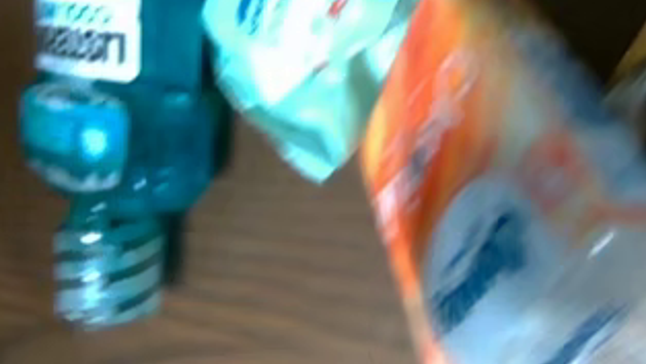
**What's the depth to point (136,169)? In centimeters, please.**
20.2 cm.

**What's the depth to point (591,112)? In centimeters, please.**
10.4 cm.

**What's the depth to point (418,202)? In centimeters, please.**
12.1 cm.

